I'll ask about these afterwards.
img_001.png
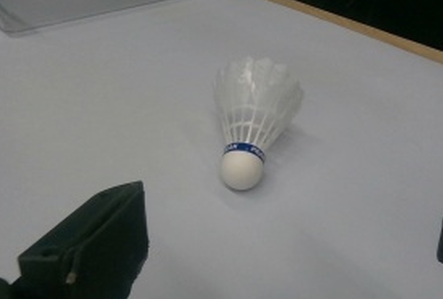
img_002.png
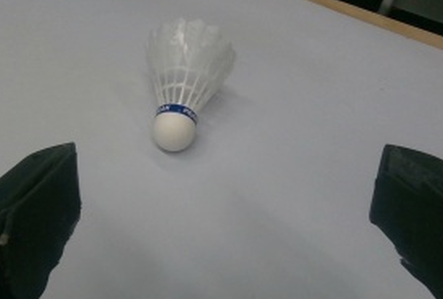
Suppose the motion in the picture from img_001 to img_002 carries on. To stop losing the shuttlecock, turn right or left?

left

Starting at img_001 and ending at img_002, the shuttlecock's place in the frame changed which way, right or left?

left

